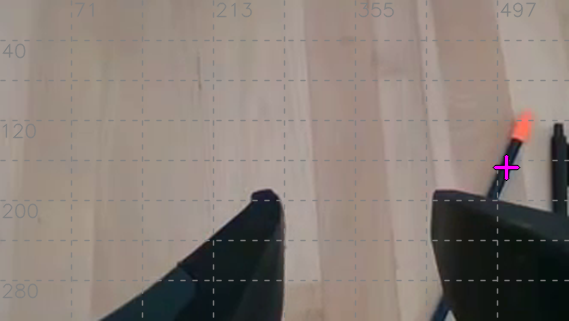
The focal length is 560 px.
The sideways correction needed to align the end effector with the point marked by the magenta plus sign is five inches to the right.
